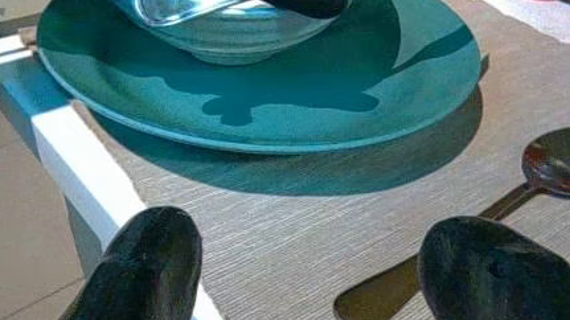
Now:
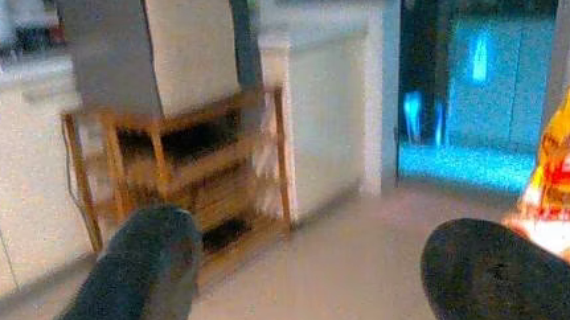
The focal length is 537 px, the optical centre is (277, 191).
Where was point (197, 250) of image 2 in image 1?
on the gripper
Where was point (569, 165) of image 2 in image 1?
out of view
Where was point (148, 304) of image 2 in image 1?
on the gripper
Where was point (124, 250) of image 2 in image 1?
on the gripper
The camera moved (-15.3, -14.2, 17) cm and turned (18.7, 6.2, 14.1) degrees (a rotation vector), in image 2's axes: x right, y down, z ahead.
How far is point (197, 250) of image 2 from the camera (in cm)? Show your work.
In image 1: it moves with the camera, so can't triangulate
Depth by eye: about 10.6 cm
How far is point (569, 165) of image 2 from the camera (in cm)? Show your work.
In image 1: out of view, so can't triangulate
Depth by eye: about 33.3 cm
